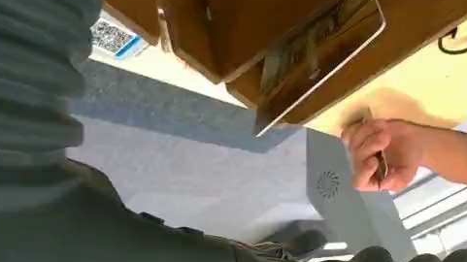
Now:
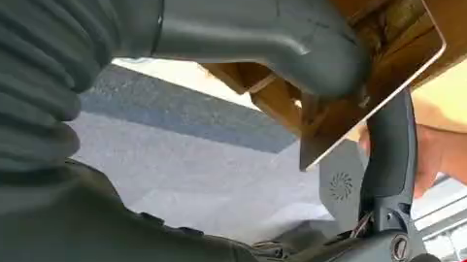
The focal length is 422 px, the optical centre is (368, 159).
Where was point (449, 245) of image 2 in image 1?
[438, 243]
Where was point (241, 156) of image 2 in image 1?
[229, 157]
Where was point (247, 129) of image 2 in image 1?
[233, 129]
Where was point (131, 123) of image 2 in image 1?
[117, 125]
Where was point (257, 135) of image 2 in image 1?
[245, 135]
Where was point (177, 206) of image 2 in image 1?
[164, 208]
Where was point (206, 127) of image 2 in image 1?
[193, 128]
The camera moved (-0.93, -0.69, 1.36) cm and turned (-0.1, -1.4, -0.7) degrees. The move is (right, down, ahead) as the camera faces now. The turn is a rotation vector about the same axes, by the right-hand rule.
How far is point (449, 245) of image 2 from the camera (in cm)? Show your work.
In image 1: (438, 243)
Lens distortion: small
With the camera's turn undone = (438, 243) rotated by (0.1, 1.4, 0.7) degrees = (448, 244)
Disparity in x = 448 - 449 = -1 px, too small to triangulate
Estimated depth ≈ 376.7 cm
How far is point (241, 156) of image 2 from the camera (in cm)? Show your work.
In image 1: (229, 157)
Lens distortion: small
With the camera's turn undone = (229, 157) rotated by (0.1, 1.4, 0.7) degrees = (240, 155)
Disparity in x = 240 - 241 = -1 px, too small to triangulate
Estimated depth ≈ 205.6 cm
